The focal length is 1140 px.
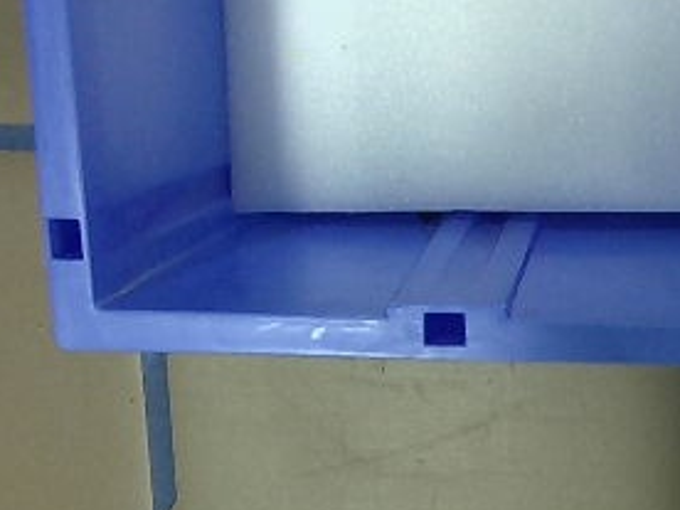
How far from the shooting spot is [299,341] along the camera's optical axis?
0.905 ft

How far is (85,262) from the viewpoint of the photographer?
284 mm

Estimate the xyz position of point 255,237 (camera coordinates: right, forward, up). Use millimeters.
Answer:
(-25, 353, 5)

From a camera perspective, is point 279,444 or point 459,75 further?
point 279,444

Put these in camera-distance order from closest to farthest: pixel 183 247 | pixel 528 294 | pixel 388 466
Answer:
1. pixel 528 294
2. pixel 183 247
3. pixel 388 466

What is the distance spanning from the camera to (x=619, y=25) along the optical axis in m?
0.34

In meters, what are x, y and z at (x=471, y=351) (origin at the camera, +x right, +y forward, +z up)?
(0.031, 0.266, -0.023)

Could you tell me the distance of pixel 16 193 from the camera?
42.3cm

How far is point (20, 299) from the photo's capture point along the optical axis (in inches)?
16.98

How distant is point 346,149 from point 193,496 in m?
0.15

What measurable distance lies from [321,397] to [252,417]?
2.7 cm

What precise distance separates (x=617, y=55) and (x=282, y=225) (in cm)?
11.7

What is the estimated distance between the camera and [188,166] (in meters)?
0.34

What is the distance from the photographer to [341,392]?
1.345 feet

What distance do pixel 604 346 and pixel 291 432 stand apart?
0.599 feet

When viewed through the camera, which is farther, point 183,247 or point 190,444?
point 190,444

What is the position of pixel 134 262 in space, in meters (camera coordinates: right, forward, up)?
(-0.052, 0.304, -0.002)

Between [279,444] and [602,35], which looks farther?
[279,444]

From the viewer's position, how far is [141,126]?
12.20 inches

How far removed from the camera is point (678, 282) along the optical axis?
287 mm

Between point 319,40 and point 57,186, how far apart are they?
10.8cm

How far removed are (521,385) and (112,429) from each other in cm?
15.2

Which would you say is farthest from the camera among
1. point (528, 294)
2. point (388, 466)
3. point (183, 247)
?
point (388, 466)
